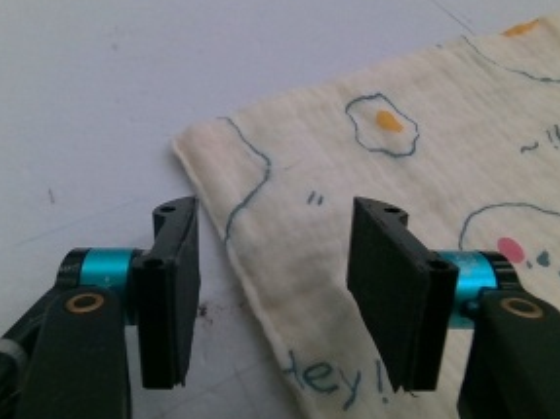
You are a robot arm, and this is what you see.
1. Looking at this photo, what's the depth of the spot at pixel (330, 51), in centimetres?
17.8
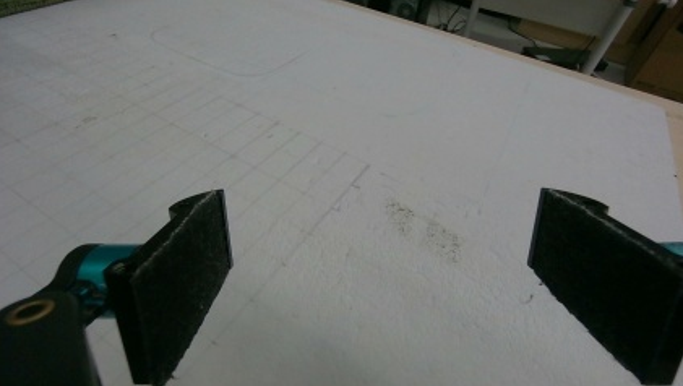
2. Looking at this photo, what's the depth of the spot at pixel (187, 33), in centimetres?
35.8
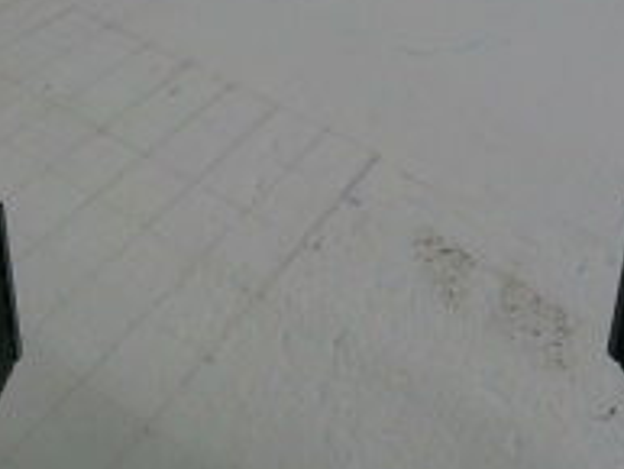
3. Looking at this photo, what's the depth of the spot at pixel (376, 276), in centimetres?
20.1
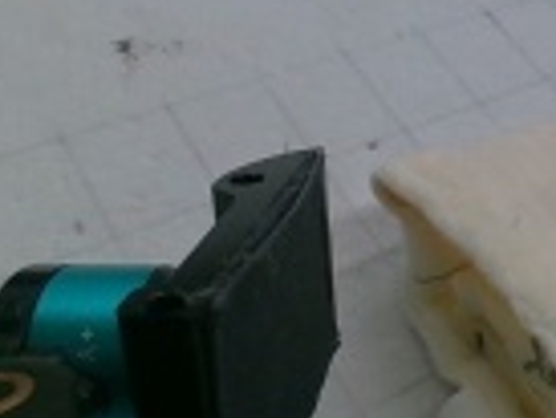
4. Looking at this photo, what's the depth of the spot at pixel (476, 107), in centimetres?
18.6
